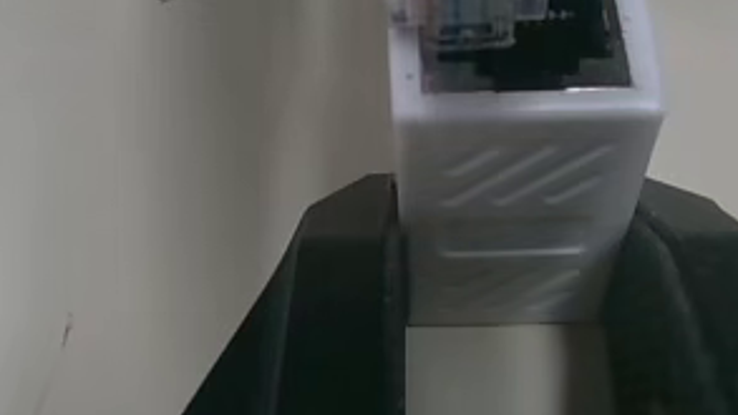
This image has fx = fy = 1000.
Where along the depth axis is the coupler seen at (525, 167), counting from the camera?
8 cm or so.

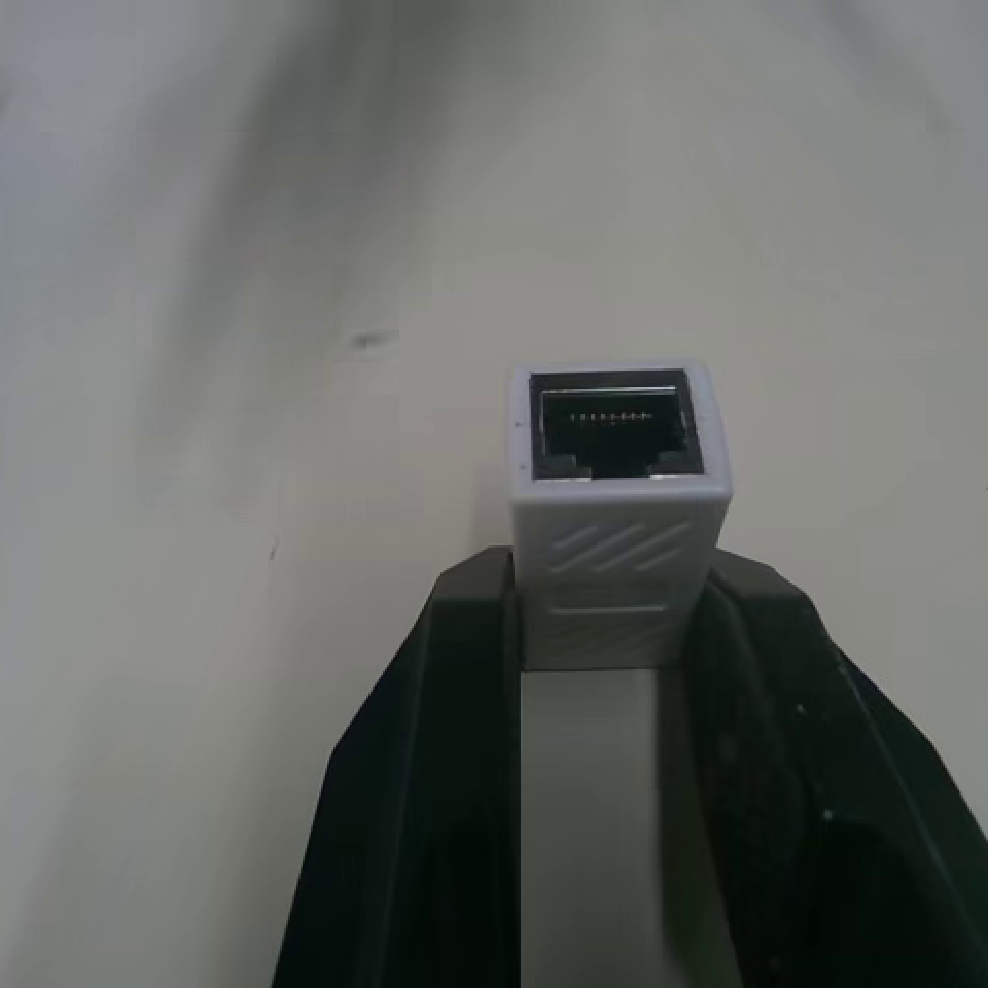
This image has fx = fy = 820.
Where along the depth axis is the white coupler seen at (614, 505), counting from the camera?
7 cm or so.

